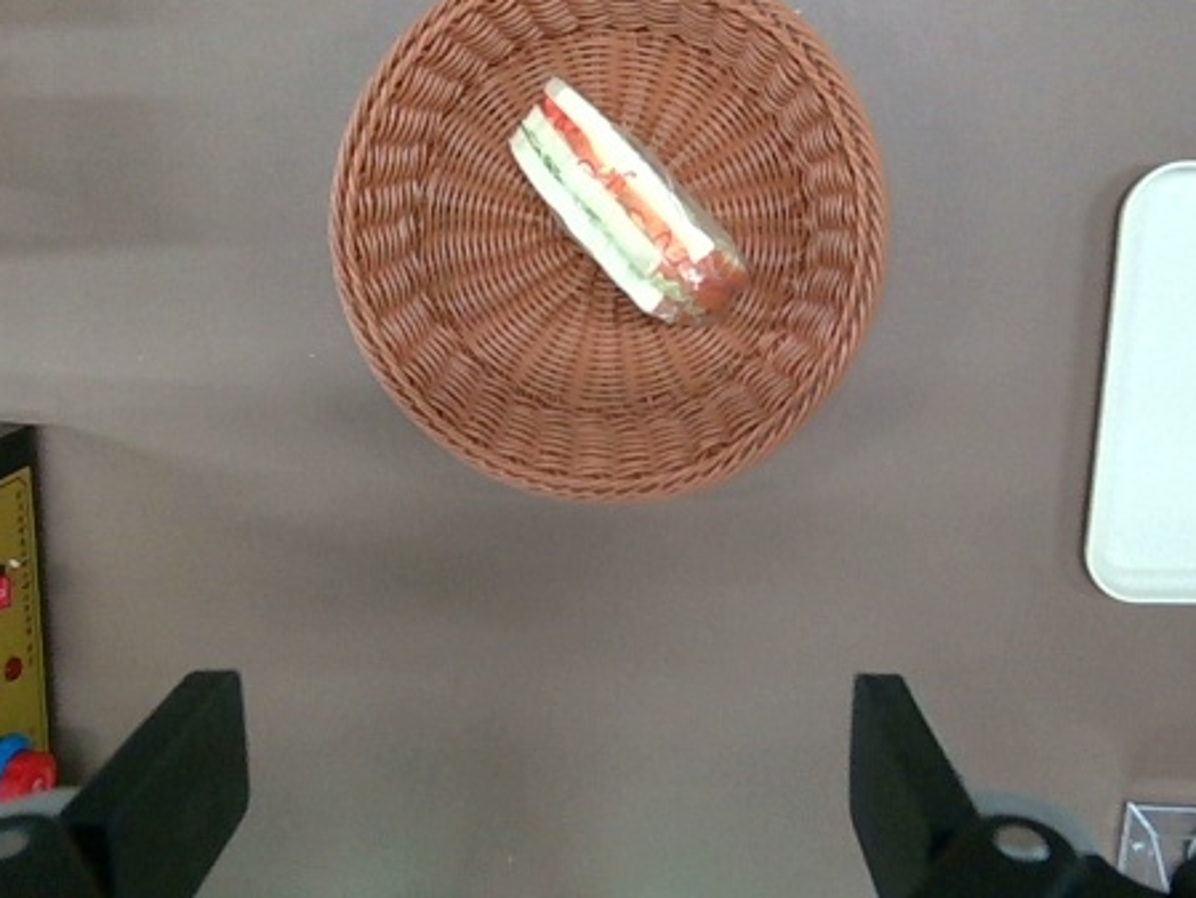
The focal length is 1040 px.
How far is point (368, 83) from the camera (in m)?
0.530
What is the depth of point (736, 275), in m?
0.518
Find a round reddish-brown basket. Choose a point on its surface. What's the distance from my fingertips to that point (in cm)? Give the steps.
Where the fingertips would meet: pixel (556, 688), depth ≈ 16.3 cm
Round reddish-brown basket: pixel (494, 329), depth ≈ 59.7 cm
Ahead = object depth - fingertip depth = 59.7 - 16.3 = 43.4 cm
Right of the fingertips ≈ -6.8 cm
Down from the fingertips ≈ -6.9 cm
Distance = √(ahead² + right² + down²) = √(43.4² + (-6.8)² + (-6.9)²) = 44.5 cm
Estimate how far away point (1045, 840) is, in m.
0.103
